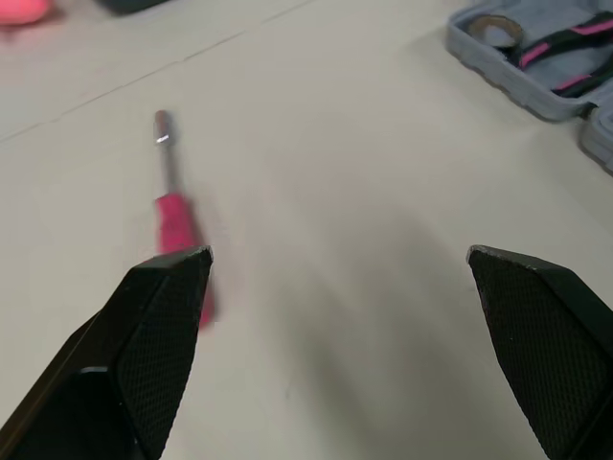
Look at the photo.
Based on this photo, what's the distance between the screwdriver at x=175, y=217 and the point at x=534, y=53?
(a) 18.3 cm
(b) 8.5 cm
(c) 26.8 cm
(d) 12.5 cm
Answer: c
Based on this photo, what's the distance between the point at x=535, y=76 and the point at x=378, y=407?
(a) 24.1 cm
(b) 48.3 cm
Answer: a
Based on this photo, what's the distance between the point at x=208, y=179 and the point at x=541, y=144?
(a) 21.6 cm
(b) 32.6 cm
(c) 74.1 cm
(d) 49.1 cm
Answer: a
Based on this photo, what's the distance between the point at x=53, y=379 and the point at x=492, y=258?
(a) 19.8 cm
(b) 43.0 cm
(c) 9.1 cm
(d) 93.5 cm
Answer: c
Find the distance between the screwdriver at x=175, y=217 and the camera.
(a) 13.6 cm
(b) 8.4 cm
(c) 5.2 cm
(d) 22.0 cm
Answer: d
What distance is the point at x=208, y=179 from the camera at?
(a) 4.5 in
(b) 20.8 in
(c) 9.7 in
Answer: c
